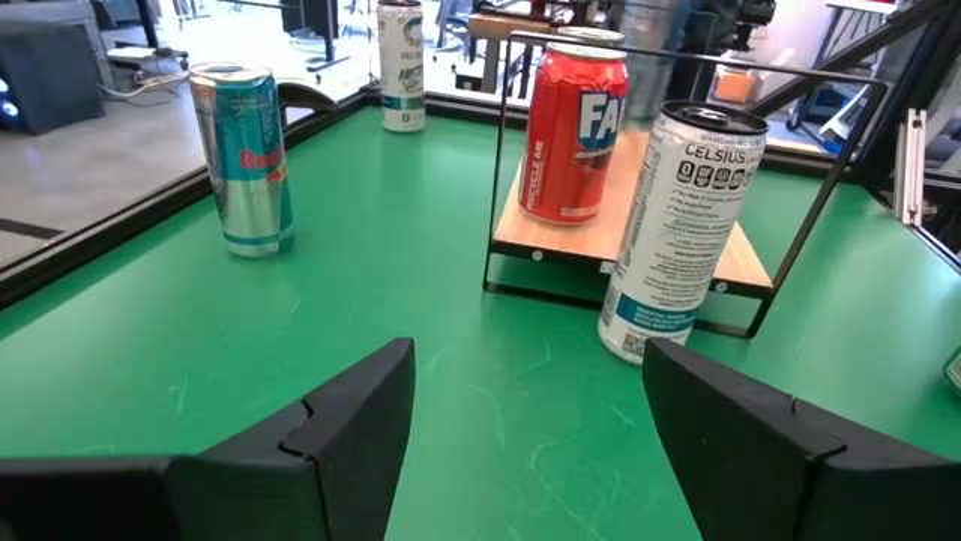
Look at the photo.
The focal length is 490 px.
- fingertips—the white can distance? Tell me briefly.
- The white can is 181 millimeters away.
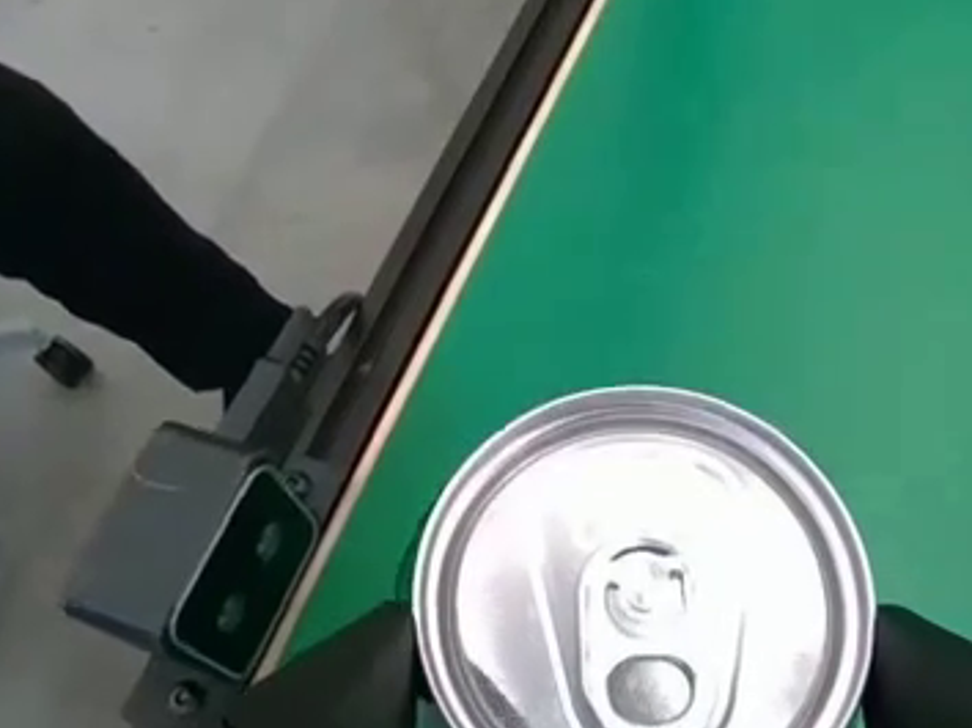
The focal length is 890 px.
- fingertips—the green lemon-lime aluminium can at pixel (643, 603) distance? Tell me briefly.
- The green lemon-lime aluminium can at pixel (643, 603) is 8 millimeters away.
